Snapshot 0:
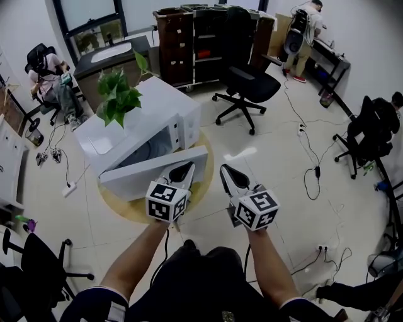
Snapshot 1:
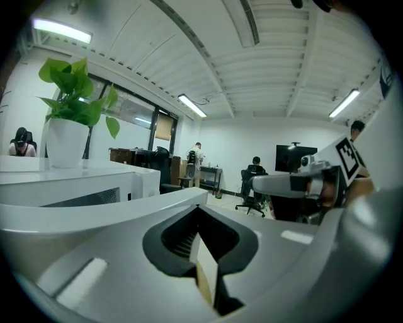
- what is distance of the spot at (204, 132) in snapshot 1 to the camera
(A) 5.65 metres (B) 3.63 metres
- B
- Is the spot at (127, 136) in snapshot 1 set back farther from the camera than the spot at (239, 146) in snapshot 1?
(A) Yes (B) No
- B
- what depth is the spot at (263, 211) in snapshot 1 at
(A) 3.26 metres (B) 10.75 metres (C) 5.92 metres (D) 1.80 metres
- D
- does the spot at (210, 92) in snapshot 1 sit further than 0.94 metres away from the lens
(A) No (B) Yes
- B
